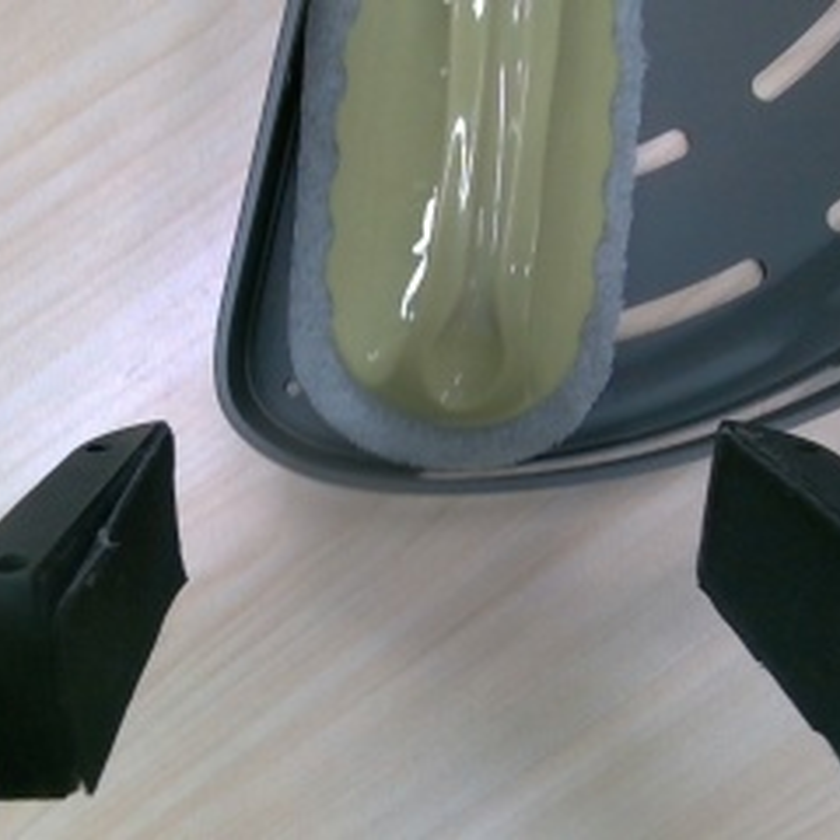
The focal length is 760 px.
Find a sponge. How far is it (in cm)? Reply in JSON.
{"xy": [470, 96], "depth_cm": 15.5}
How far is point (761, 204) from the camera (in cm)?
20.2
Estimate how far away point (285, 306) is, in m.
0.20
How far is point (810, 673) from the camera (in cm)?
7.9
